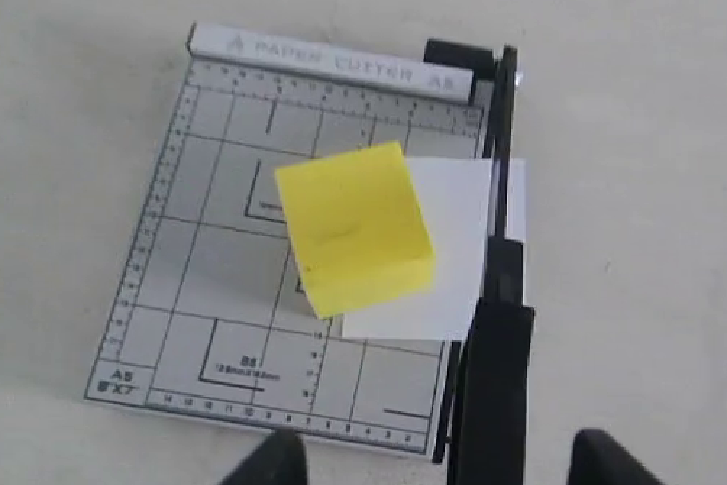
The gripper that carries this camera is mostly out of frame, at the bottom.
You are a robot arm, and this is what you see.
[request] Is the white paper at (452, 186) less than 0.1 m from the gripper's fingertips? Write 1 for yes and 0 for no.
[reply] 0
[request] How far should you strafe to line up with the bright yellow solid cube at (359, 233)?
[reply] left by 0.034 m
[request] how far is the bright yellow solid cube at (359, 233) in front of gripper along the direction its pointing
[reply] 0.209 m
